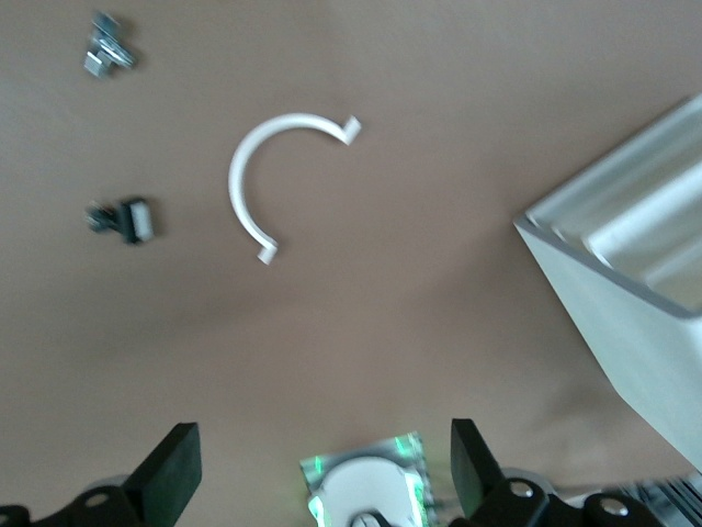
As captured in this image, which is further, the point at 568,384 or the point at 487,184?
the point at 568,384

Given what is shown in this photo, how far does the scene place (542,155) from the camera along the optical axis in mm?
523

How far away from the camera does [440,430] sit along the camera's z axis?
26.09 inches

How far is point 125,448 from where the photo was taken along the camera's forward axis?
0.609 metres

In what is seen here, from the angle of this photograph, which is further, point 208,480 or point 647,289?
point 208,480

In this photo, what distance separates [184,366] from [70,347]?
0.470 feet

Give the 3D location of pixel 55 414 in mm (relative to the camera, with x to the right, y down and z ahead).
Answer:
(-409, 200, 576)

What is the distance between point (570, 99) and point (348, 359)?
43.4 cm

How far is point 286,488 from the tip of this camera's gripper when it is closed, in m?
0.590

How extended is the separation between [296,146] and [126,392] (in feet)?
1.327

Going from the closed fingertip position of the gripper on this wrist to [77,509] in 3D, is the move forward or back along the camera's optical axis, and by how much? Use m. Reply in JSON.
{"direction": "back", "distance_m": 0.064}

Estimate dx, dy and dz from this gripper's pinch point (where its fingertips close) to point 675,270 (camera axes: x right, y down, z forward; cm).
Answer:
(27.2, -6.0, 17.9)

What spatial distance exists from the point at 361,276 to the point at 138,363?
12.57 inches

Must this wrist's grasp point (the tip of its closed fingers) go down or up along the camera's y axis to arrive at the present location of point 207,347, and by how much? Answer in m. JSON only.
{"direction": "down", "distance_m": 0.043}

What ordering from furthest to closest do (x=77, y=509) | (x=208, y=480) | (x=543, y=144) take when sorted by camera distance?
(x=208, y=480)
(x=543, y=144)
(x=77, y=509)

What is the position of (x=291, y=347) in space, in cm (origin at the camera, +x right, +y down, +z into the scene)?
(-8.6, 10.8, 58.0)

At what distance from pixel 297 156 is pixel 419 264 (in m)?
0.206

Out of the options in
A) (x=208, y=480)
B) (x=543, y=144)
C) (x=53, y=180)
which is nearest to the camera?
(x=53, y=180)

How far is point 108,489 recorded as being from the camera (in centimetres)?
10.9

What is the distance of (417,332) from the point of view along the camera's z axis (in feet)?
1.948

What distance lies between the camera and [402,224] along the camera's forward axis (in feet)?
1.757

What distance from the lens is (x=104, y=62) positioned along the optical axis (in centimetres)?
42.5

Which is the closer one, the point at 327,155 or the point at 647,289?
the point at 647,289

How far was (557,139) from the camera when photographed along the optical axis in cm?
51.8

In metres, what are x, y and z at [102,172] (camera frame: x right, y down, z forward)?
(-0.283, -0.107, 0.474)

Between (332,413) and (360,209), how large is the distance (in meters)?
0.308

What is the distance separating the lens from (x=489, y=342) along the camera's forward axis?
0.613 m
